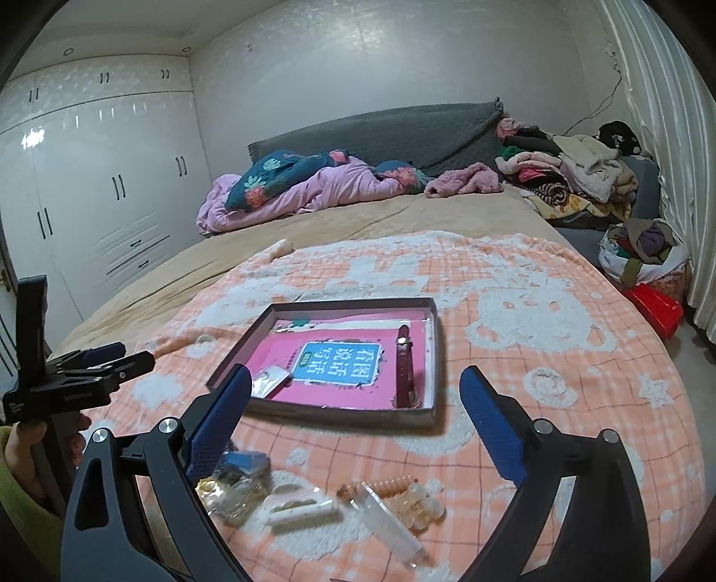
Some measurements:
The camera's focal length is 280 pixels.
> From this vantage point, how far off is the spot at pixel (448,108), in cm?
164.6
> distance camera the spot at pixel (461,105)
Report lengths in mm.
1602
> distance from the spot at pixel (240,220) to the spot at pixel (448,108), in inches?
67.2
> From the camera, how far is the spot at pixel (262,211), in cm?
154.1
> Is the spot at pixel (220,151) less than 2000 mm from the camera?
No.
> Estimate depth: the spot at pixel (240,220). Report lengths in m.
1.552
